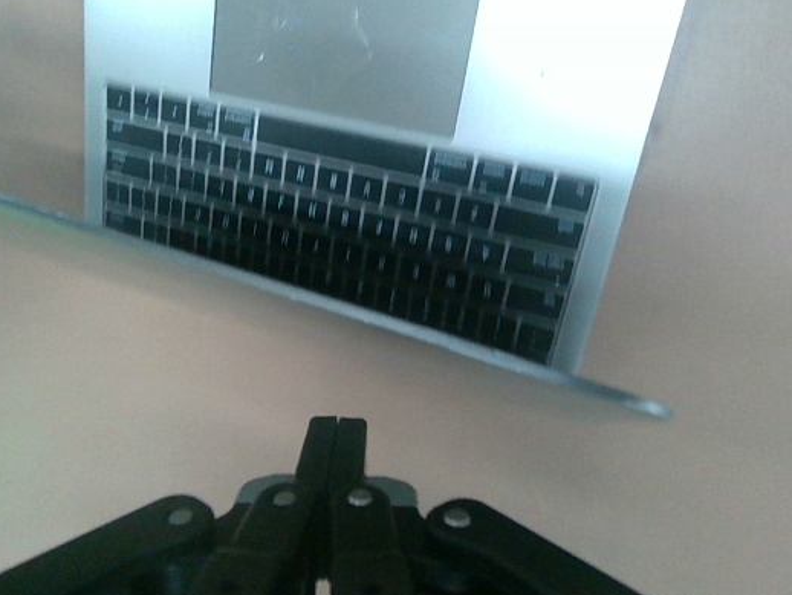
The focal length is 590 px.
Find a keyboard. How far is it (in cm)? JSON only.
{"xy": [453, 242], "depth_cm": 29.1}
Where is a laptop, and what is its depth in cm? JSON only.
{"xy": [384, 124], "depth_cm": 28.6}
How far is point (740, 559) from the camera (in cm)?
29.6
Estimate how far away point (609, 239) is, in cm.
27.0
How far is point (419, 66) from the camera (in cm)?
27.3
